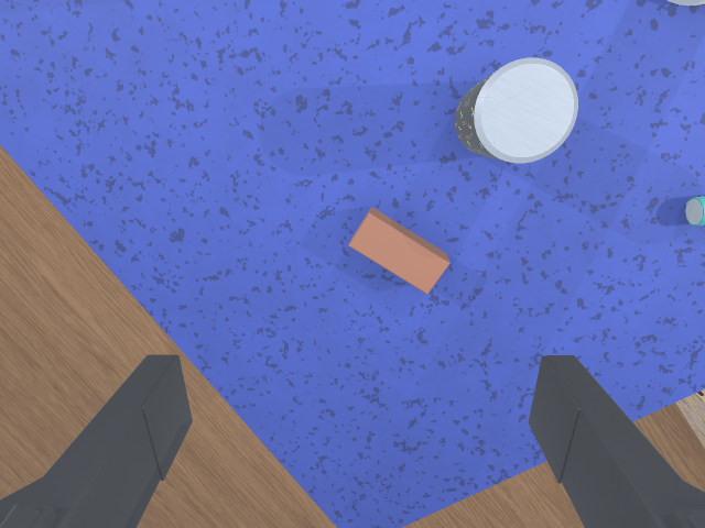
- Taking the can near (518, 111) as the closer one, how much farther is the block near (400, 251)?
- roughly 12.3 cm
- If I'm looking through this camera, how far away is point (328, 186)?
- roughly 42.7 cm
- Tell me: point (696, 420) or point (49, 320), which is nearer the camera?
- point (696, 420)
